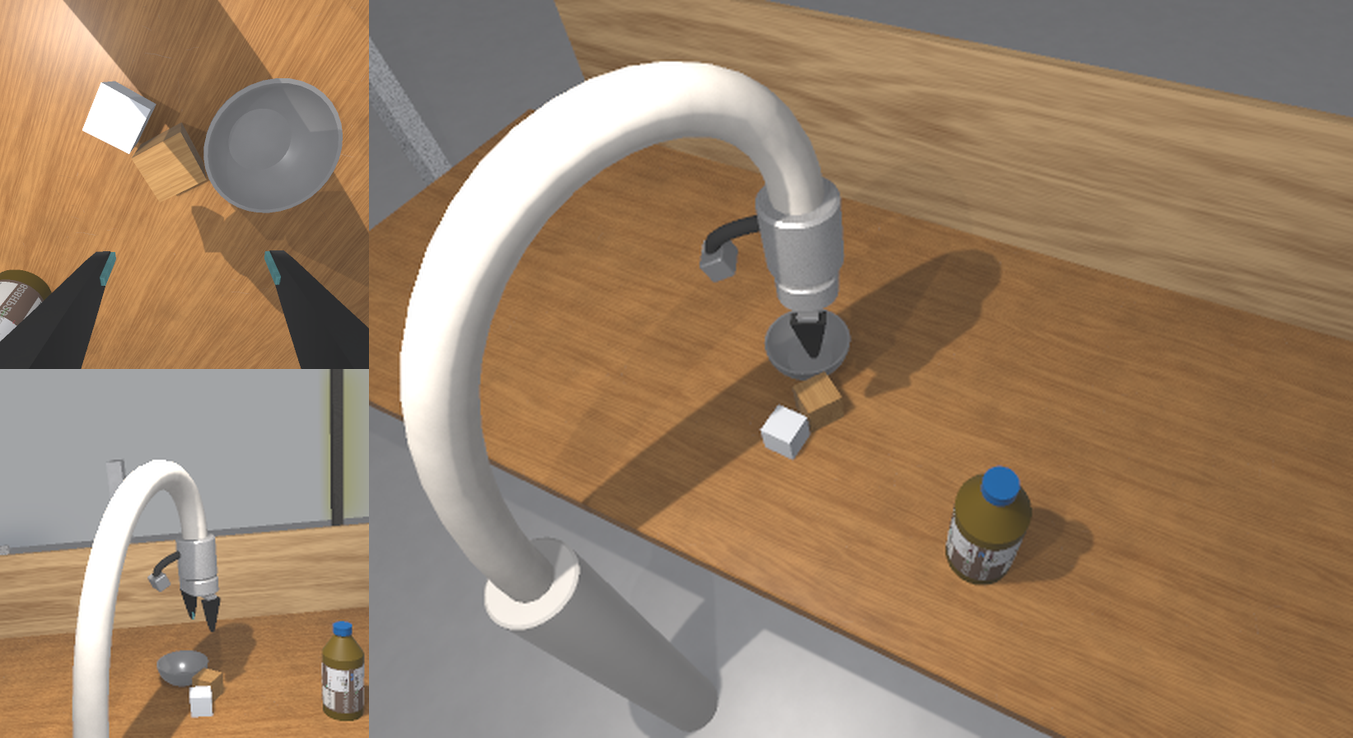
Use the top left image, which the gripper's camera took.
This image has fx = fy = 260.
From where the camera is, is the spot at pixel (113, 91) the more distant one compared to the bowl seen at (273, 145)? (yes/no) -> No
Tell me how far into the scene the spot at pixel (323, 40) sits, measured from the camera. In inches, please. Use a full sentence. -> The estimated depth of the spot at pixel (323, 40) from the camera is 7.7 inches.
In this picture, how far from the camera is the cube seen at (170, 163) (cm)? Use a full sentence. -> The cube seen at (170, 163) lies at roughly 19.3 centimetres from the camera.
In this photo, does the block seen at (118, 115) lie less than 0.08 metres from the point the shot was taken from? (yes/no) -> No
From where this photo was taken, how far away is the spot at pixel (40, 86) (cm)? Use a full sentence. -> The spot at pixel (40, 86) appears at a camera distance of 21.2 centimetres.
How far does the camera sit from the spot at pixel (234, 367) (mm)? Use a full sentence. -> Along the camera's viewing axis, the spot at pixel (234, 367) is 350 millimetres out.
